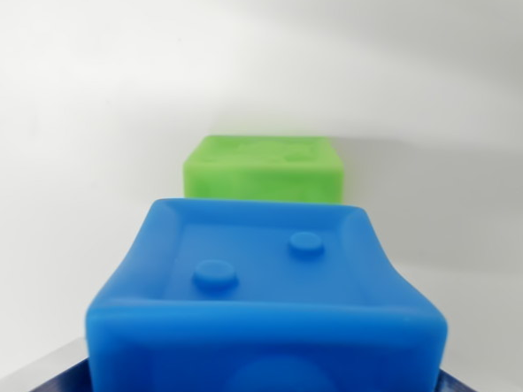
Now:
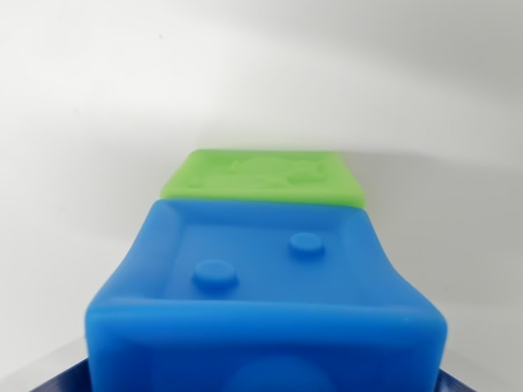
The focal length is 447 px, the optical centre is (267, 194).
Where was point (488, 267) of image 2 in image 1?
[456, 237]
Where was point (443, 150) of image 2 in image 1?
[417, 136]
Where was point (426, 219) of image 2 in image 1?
[403, 196]
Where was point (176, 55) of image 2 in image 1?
[192, 55]
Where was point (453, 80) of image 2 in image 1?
[424, 77]
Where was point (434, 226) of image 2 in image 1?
[409, 202]
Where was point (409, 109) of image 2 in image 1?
[387, 101]
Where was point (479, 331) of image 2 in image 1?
[450, 293]
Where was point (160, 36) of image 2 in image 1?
[178, 40]
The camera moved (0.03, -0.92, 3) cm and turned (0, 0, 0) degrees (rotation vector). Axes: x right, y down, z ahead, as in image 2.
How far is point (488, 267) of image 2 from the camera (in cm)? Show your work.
In image 1: (456, 237)
Lens distortion: small
Corrected for the turn = (456, 237) rotated by (0, 0, 0) degrees = (456, 237)
Disparity in x = 456 − 488 = -32 px
Pixels from centre = 456 − 267 = 189 px
Depth = (focal length × move right − pixels from centre × move ahead) / disparity = (447 × 0.03 − 189 × 3) / (-32) = (13.41 − 567) / (-32) = -553.59 / (-32) = 17.3 cm
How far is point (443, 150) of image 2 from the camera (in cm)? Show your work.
In image 1: (417, 136)
Lens distortion: small
Corrected for the turn = (417, 136) rotated by (0, 0, 0) degrees = (417, 136)
Disparity in x = 417 − 443 = -26 px
Pixels from centre = 417 − 267 = 150 px
Depth = (focal length × move right − pixels from centre × move ahead) / disparity = (447 × 0.03 − 150 × 3) / (-26) = (13.41 − 450) / (-26) = -436.59 / (-26) = 16.8 cm
